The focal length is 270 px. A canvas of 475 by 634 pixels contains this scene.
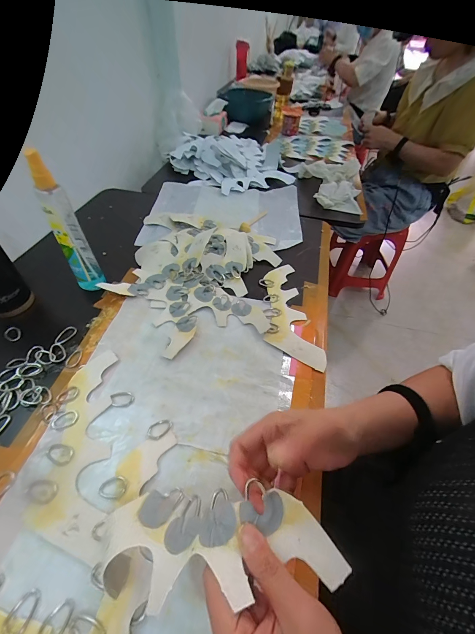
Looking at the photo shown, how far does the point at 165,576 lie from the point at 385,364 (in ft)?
4.38

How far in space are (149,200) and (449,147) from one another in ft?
3.65

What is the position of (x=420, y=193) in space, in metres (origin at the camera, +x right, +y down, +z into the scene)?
(0.762, -0.514, 1.142)

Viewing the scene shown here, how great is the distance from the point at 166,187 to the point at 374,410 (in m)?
0.71

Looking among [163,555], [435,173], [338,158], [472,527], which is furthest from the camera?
[435,173]

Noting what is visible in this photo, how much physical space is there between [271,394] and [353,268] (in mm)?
1730

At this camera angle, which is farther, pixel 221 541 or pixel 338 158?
pixel 338 158

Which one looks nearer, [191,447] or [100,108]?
[191,447]

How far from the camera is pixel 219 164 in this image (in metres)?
0.79

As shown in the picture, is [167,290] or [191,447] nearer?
[191,447]

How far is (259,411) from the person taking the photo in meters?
0.35

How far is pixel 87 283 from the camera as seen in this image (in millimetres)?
480

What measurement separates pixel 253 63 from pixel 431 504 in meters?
2.90

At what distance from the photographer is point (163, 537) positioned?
220 millimetres

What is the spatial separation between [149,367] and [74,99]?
3.225ft

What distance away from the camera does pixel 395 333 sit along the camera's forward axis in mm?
1478

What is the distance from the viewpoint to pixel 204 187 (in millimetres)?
749

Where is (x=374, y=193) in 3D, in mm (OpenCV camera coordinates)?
(613, -553, 1227)

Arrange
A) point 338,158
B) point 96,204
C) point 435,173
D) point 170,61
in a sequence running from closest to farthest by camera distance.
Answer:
point 96,204 → point 170,61 → point 338,158 → point 435,173

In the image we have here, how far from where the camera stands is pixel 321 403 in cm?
36.3

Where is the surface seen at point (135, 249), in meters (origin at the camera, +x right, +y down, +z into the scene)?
(-0.211, -0.140, 0.568)

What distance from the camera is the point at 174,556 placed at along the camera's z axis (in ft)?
0.66

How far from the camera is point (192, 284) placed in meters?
0.49
